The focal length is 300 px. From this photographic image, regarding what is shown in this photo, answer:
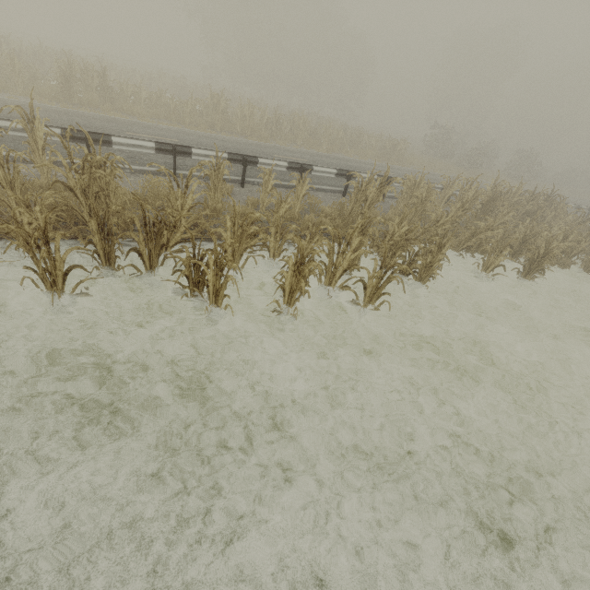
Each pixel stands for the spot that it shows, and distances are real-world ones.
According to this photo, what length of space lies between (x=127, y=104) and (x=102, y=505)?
58.8ft

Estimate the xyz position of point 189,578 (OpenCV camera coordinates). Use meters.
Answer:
(-0.94, 2.52, 2.62)

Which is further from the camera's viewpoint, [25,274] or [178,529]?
[25,274]

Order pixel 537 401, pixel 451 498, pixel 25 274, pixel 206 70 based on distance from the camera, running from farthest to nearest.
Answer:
pixel 206 70
pixel 537 401
pixel 25 274
pixel 451 498

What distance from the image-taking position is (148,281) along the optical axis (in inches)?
209

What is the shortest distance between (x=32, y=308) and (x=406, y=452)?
604 centimetres

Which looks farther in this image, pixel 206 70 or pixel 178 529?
pixel 206 70

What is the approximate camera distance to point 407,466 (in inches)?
155

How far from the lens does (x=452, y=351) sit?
6.24 meters

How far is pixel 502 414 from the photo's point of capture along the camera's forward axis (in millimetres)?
5105

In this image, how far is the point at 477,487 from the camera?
393 cm

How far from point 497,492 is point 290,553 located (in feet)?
9.56

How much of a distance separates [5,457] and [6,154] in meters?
4.27

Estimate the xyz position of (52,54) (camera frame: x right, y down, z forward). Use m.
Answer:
(-16.22, -16.04, 19.70)

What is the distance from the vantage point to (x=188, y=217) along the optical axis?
22.3ft

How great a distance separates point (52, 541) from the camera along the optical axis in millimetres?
2615

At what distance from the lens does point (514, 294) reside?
9.51 meters

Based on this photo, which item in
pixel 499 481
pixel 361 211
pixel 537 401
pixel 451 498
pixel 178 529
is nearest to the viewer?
pixel 178 529

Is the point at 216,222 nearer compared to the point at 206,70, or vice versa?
the point at 216,222

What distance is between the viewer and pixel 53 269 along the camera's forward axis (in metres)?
4.05

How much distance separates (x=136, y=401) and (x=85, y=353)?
1.16 metres
